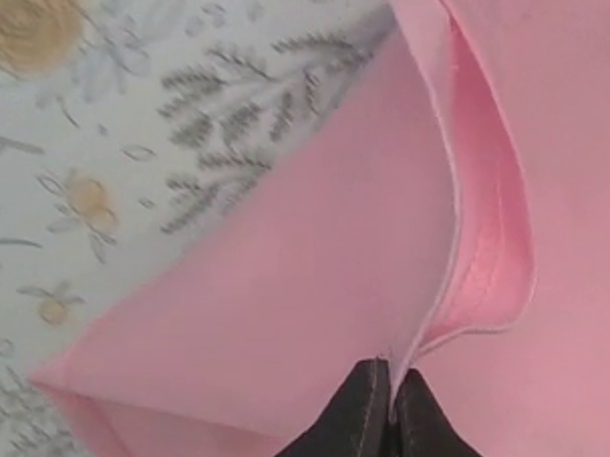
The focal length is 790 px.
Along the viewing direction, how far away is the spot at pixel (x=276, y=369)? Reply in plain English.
About 272 millimetres.
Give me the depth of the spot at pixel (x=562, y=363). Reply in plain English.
Estimated at 265 millimetres.
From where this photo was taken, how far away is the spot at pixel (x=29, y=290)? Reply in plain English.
I'd say 289 millimetres.
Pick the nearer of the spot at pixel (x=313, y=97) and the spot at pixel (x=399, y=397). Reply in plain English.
It's the spot at pixel (x=399, y=397).
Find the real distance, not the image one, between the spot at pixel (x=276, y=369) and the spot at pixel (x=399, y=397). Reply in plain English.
Roughly 155 millimetres in a straight line.
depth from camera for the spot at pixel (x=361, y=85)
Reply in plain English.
That's 273 millimetres.
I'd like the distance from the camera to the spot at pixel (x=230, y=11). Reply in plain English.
Looks like 279 millimetres.
